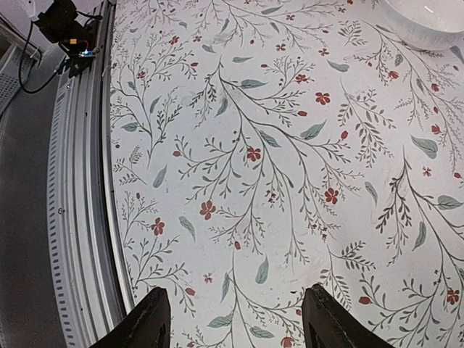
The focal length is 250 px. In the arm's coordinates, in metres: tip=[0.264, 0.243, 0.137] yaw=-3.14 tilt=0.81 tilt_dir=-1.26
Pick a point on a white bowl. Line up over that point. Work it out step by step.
White bowl: pixel (429, 32)
Spot straight below the gripper: (279, 271)
Error right in the image ≈ 0.185 m
Error up in the image ≈ 0.200 m
Image right, in the arm's axes = (cos(yaw), sin(yaw)) = (cos(-3.14), sin(-3.14)) = (-1.000, -0.002)
Image up, in the arm's axes = (-sin(yaw), cos(yaw)) = (0.002, -1.000)
Move = error right × image right + error up × image up = 0.185 × (-1.000, -0.002) + 0.200 × (0.002, -1.000) = (-0.185, -0.200) m
New position = tip + move = (0.264, 0.243) + (-0.185, -0.200) = (0.079, 0.043) m
Length of the move = √((-0.185)² + (-0.200)²) = 0.272 m
Lined up before the move (within 0.02 m)? 0.272 ≥ 0.02, so no
